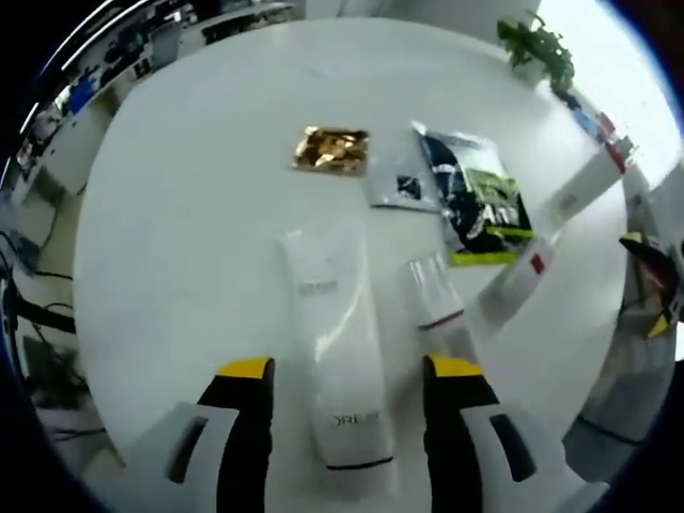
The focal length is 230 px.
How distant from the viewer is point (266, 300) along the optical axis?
0.479 feet

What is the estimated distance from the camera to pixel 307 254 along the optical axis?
15.7 centimetres

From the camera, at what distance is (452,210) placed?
177mm

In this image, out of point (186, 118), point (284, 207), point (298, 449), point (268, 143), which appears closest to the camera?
point (298, 449)

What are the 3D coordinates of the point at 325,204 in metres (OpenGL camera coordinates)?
(-0.018, 0.040, -0.175)

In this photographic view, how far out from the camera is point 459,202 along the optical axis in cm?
18.0

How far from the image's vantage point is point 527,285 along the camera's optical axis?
5.13 inches

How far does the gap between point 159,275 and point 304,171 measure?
0.156 m

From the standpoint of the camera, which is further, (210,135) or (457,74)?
(457,74)

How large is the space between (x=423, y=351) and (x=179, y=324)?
0.180m

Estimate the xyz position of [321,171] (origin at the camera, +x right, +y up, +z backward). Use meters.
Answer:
(-0.023, 0.073, -0.187)

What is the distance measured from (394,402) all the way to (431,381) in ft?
0.202

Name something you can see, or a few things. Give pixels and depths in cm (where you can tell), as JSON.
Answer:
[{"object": "white table", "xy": [192, 214], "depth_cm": 16.5}, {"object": "green-black packet", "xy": [483, 201], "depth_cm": 18.4}, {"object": "gold sachet", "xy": [333, 151], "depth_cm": 19.5}, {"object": "potted plant", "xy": [534, 43]}, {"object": "flat white tube", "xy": [333, 353], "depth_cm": 11.7}, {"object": "red band", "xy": [433, 305]}]

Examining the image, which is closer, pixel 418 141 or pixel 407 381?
pixel 407 381

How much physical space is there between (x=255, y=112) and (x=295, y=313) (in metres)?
0.235

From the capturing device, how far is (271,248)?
15.9cm

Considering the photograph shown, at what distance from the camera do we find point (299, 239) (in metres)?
0.162

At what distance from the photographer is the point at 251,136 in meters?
0.201
